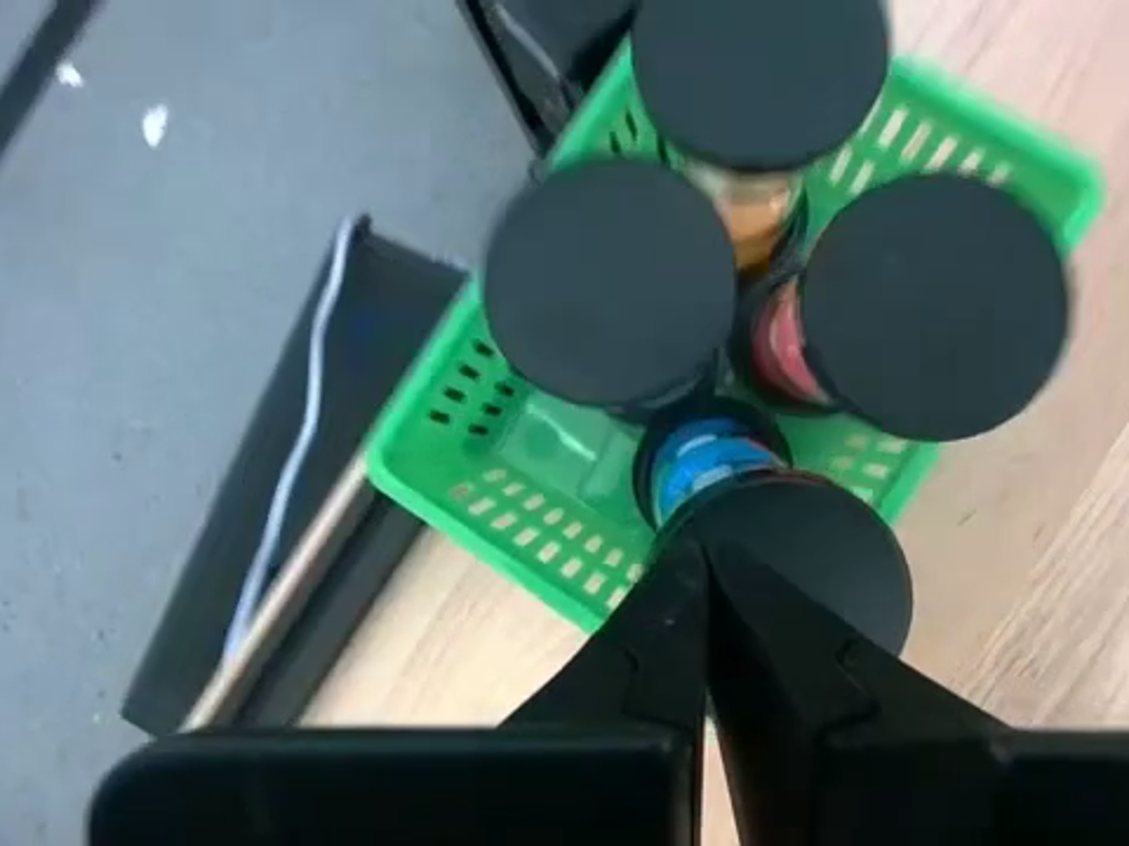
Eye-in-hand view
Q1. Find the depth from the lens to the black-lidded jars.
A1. around 125 millimeters

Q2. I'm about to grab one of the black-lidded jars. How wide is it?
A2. around 42 millimeters

